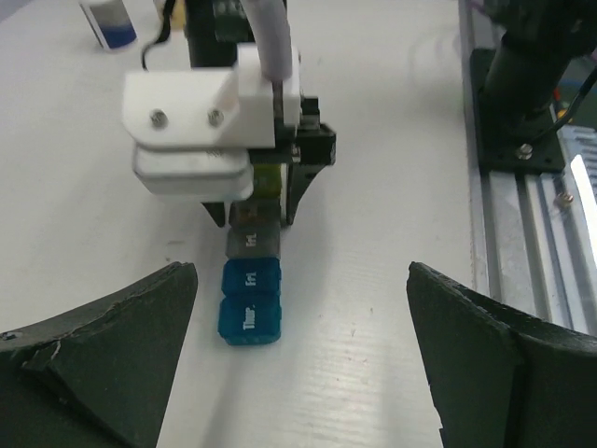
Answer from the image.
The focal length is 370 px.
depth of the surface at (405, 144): 351 mm
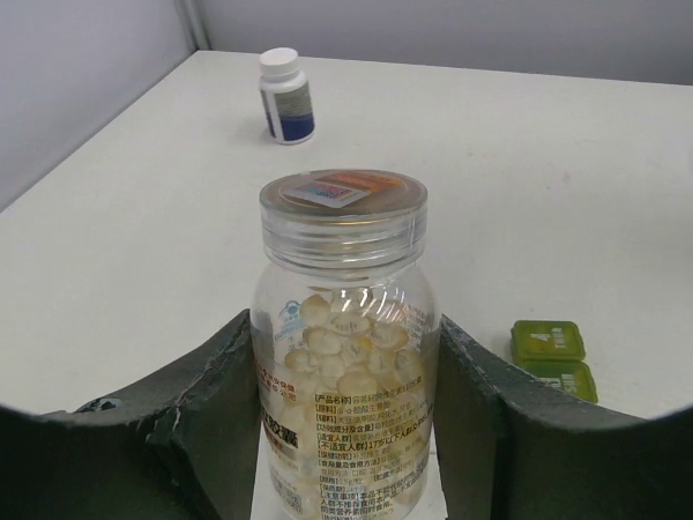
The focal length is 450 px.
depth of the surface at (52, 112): 535 mm
